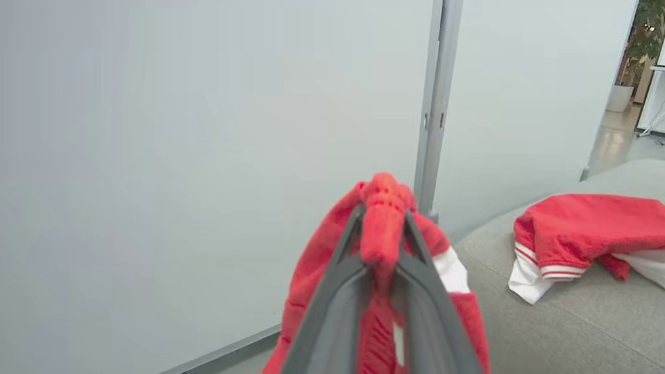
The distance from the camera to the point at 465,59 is 0.73 m.
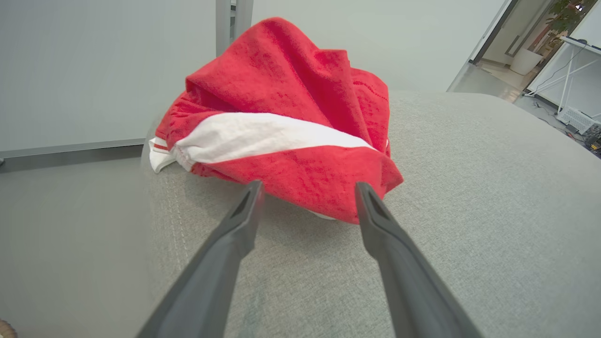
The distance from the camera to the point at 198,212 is 0.21 m.
